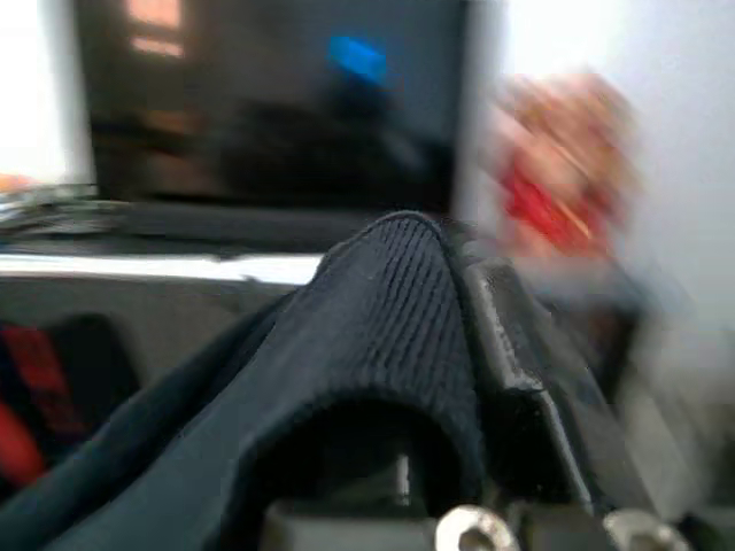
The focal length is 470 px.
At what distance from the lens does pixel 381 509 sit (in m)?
0.062

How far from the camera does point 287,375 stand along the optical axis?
8.1cm

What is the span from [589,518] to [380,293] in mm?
40

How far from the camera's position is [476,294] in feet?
0.216

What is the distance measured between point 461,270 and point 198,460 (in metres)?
0.058

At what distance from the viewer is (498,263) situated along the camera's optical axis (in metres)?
0.067

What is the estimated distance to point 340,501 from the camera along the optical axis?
66 millimetres

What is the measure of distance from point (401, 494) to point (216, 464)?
0.033 m

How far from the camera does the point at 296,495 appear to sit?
2.94 inches

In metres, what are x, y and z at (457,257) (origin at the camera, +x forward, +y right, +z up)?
(0.072, 0.014, 0.002)

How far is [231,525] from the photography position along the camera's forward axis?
0.225 ft

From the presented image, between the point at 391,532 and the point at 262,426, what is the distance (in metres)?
0.028

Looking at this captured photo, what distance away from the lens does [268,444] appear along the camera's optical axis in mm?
74

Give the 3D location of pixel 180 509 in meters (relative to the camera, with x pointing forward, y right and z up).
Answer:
(0.077, -0.031, -0.040)

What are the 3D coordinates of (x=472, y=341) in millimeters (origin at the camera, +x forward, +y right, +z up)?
(65, 14, -10)

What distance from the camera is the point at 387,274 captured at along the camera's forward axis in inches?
2.73
